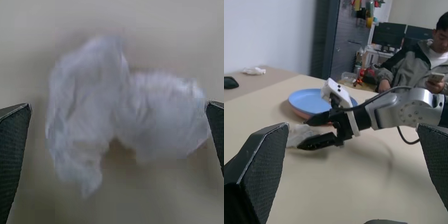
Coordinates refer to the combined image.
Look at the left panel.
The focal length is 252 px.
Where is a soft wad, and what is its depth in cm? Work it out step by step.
Position in the image: (121, 117)
Edges: (46, 135), (184, 78)
Size in pixels = √((184 − 46)² + (135 − 78)²) = 149 px
Physical size ≈ 5.8 cm
Distance = focal length × physical size ÷ size in pixels = 252 × 5.8 ÷ 149 = 9.8 cm
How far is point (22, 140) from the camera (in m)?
0.087
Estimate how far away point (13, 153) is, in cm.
8.1
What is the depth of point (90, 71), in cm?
9.7
